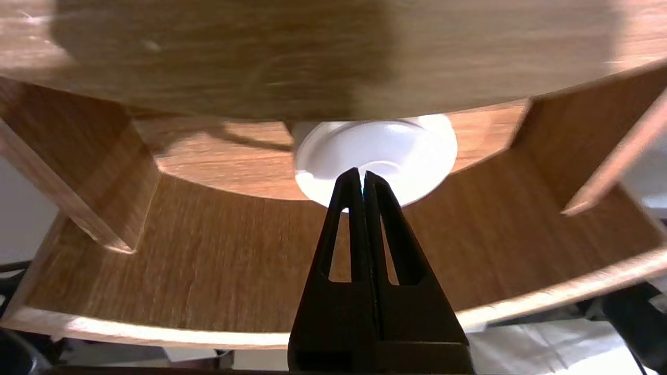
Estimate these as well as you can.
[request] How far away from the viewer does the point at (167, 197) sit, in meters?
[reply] Maybe 0.230 m.
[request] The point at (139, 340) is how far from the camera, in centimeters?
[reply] Looks like 18.2 cm.
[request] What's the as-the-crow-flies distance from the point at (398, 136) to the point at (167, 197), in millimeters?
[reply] ~166 mm
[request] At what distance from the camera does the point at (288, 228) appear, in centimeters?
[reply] Close to 25.7 cm.
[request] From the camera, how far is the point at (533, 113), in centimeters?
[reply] 22.7 cm.
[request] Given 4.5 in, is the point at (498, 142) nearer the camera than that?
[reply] No.
